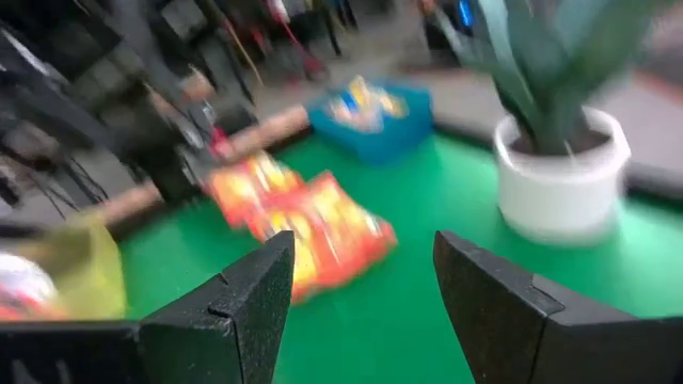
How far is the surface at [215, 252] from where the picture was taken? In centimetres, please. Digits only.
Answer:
44
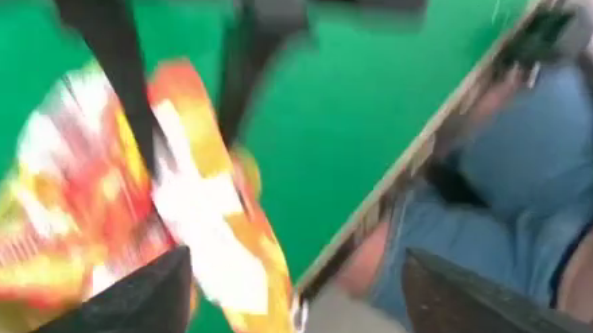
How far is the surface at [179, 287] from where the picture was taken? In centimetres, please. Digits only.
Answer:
9
